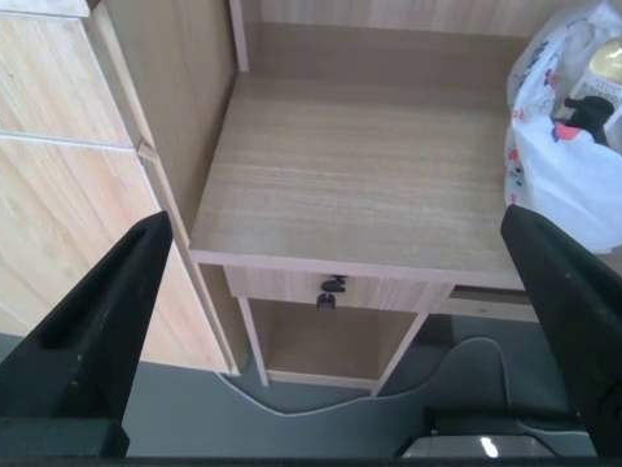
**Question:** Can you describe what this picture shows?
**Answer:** A robot gripper's dark fingers frame a view down onto light wood-toned furniture with a desk-like surface, a drawer and an open compartment below it, with a white patterned bag holding some items on the right.

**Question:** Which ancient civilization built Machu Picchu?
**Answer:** The Inca

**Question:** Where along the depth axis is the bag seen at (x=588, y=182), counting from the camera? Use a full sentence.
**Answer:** The camera's distance to the bag seen at (x=588, y=182) comes out to 43.2 cm.

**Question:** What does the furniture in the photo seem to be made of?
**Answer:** It seems to be made of wood or wood-look board.

